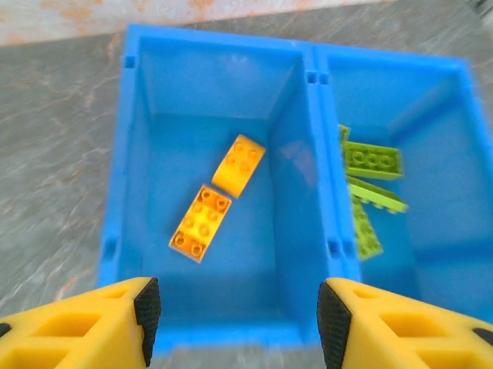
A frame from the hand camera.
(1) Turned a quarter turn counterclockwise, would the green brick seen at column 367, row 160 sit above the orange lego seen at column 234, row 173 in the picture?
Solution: yes
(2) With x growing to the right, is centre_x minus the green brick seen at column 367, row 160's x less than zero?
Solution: yes
